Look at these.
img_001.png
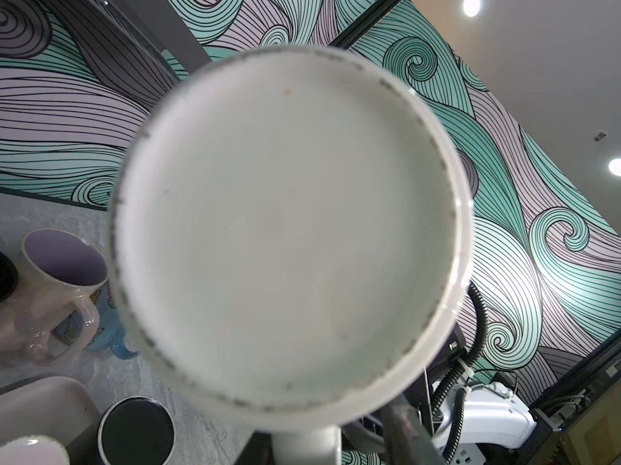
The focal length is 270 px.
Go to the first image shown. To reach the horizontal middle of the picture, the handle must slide right.
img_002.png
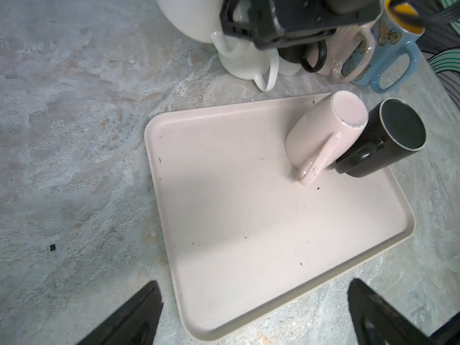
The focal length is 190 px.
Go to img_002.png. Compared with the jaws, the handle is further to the right in the image.
